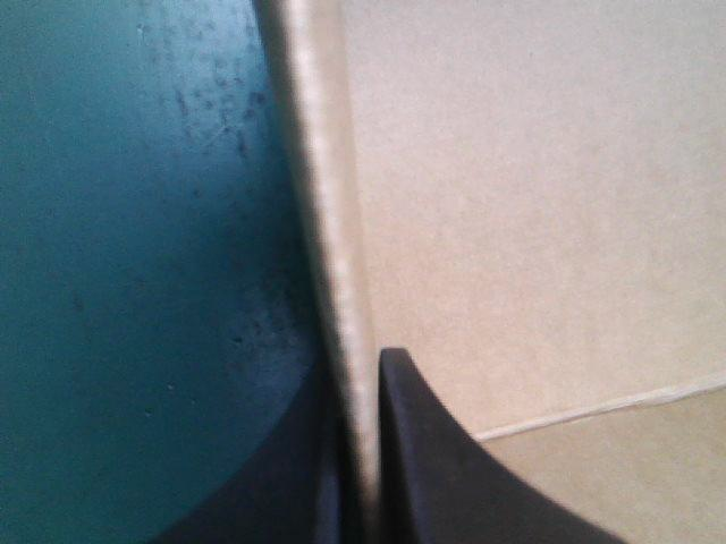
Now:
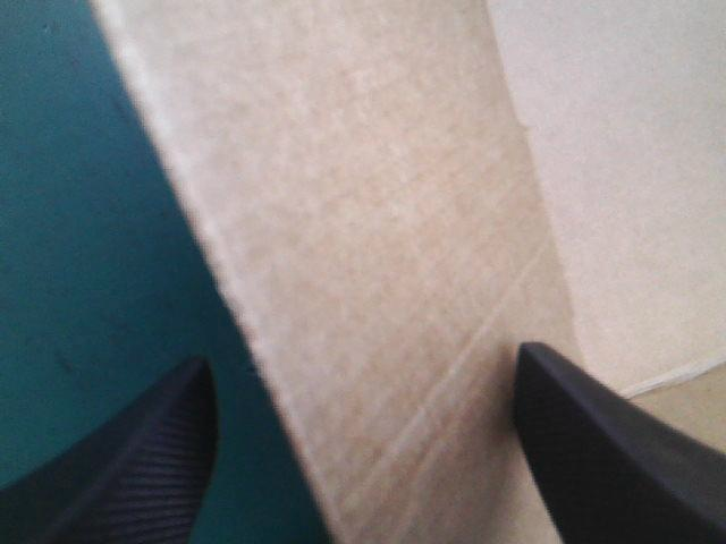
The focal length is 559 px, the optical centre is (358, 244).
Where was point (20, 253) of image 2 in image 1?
[56, 201]
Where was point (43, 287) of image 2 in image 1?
[68, 234]
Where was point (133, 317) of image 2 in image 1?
[138, 275]
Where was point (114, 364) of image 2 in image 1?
[111, 313]
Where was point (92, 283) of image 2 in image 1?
[111, 239]
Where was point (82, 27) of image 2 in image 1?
[156, 32]
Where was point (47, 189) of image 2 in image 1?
[93, 153]
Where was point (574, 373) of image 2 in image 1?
on the gripper
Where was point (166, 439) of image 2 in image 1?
on the gripper
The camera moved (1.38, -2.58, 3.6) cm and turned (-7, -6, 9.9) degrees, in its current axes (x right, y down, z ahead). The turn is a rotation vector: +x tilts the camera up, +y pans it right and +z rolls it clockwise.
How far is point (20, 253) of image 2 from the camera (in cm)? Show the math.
Match in image 1: (56, 201)
Lens distortion: small
Corrected for the turn = (56, 201) rotated by (7, 6, -9.9) degrees = (116, 182)
Parallax in x = 116 - 20 = 96 px
Pixels from centre = 116 - 358 = -242 px
Depth = (focal length × move right - pixels from centre × move ahead) / parallax = (559 × 1.38 - (-242) × 3.6) / 96 = (771.42 - (-871.2)) / 96 = 1642.62 / 96 = 17.1 cm
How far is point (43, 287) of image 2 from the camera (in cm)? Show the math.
Match in image 1: (68, 234)
Lens distortion: small
Corrected for the turn = (68, 234) rotated by (7, 6, -9.9) degrees = (134, 211)
Parallax in x = 134 - 43 = 91 px
Pixels from centre = 134 - 358 = -224 px
Depth = (focal length × move right - pixels from centre × move ahead) / parallax = (559 × 1.38 - (-224) × 3.6) / 91 = (771.42 - (-806.4)) / 91 = 1577.82 / 91 = 17.3 cm
